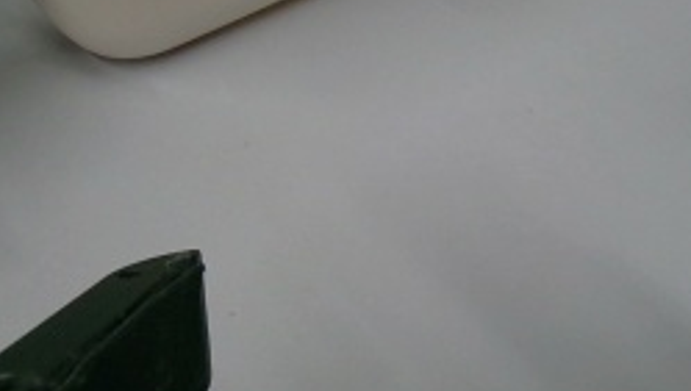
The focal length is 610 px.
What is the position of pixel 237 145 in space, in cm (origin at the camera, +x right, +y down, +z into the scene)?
(-3.9, -1.8, 23.2)

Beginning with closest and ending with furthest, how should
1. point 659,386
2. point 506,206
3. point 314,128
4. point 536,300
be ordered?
point 659,386, point 536,300, point 506,206, point 314,128

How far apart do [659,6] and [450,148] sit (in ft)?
0.415

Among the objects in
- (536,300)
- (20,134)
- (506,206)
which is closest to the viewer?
(536,300)

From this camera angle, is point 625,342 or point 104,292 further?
point 625,342

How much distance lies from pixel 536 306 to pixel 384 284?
44mm

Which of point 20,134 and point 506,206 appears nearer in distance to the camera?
point 506,206

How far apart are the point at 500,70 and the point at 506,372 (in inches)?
5.20

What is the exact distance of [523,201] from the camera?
0.620ft

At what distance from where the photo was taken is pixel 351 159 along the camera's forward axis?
0.709ft

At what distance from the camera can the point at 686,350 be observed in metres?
0.144

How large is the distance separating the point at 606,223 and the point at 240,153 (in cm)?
13.1

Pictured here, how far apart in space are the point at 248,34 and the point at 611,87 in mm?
161

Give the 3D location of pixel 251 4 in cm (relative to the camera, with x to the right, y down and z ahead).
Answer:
(-4.0, -8.4, 27.9)

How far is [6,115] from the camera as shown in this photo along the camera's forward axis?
269 millimetres

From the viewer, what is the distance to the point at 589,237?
0.174 meters

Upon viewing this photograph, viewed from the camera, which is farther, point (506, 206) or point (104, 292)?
point (506, 206)

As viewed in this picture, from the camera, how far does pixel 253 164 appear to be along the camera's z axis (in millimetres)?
223

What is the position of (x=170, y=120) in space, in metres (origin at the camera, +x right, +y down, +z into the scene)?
(-0.067, -0.029, 0.249)

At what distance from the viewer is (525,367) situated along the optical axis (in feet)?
0.492

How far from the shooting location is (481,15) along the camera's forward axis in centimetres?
26.8

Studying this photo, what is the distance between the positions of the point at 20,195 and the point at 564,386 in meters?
0.197

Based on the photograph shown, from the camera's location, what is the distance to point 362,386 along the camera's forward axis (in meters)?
0.156
